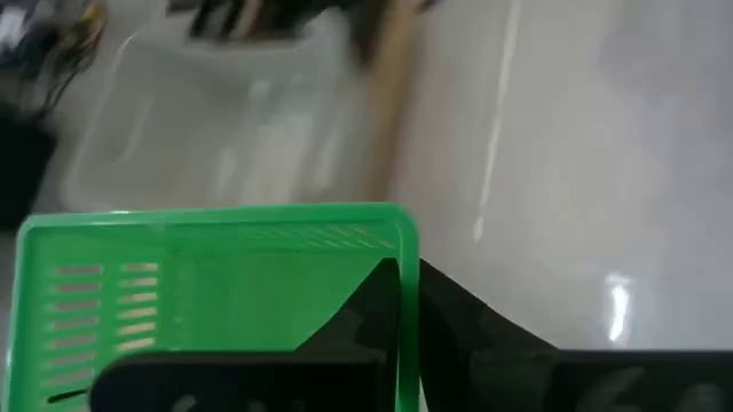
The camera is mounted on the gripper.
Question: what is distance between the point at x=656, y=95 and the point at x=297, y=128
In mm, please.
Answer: About 259 mm apart.

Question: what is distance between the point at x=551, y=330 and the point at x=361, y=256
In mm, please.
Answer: About 152 mm apart.

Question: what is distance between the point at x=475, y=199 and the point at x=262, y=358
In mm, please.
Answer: About 254 mm apart.

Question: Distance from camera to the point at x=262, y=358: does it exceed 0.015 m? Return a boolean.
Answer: True

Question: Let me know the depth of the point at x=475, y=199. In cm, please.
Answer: That's 27.2 cm.

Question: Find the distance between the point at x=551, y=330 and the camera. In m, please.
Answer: Somewhere near 0.232 m.

